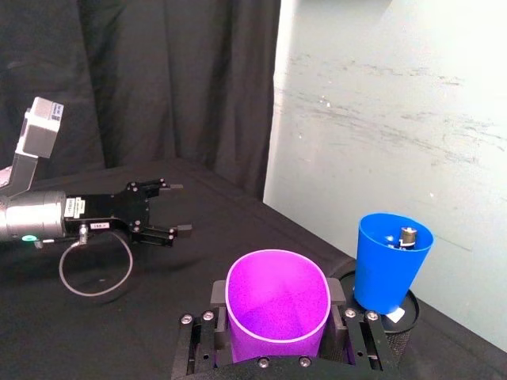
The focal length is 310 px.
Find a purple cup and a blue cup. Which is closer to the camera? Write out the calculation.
Purple cup: at (277, 289), depth: about 16.7 cm
Blue cup: at (386, 269), depth: about 26.5 cm
Depths: 16.7 < 26.5
Closer: purple cup
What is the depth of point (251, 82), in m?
0.916
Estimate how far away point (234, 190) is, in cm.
75.0
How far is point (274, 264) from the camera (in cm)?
16.4
